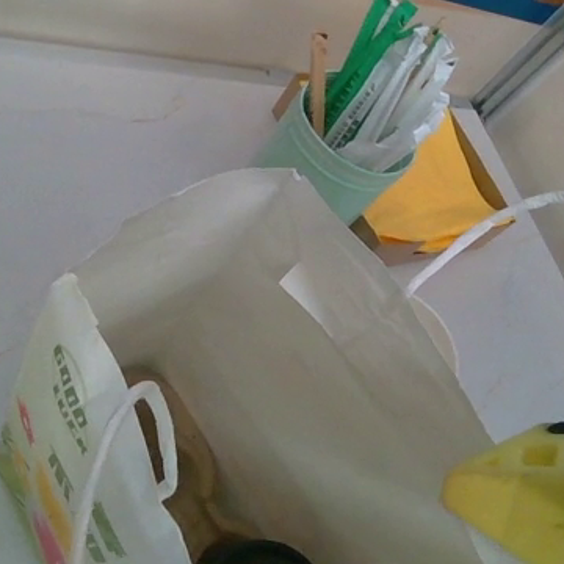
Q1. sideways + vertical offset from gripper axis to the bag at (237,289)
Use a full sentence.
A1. It's 0.9 inches left and 3.6 inches down in the gripper's frame.

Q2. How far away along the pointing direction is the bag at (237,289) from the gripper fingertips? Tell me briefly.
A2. Approximately 7.6 inches.

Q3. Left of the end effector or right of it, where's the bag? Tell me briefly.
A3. Going by the photo, left.

